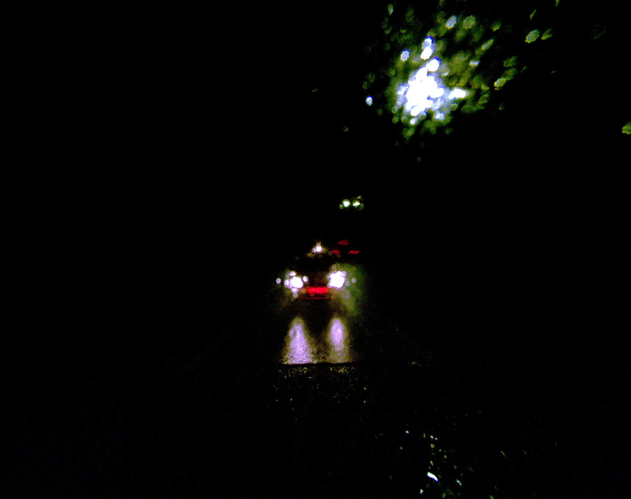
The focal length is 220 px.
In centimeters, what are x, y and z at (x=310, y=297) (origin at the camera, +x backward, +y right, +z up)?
(-606, -17, -125)

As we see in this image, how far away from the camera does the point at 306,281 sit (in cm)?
620

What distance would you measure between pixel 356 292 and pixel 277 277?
7.21m

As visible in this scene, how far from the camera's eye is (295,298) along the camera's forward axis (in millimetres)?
6131

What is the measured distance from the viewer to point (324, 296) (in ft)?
19.9

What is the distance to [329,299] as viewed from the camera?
6.05m

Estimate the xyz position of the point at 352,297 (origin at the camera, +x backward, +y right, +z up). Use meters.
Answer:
(-7.68, 1.24, -1.59)

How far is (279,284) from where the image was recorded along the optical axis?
1130 cm

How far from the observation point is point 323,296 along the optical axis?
239 inches

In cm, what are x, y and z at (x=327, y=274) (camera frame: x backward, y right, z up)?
(-657, 33, -67)

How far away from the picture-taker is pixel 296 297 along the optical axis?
6143 millimetres

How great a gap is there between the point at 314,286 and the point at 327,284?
34cm

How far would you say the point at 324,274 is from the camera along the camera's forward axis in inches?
266

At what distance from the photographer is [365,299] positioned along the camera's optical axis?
24.4ft
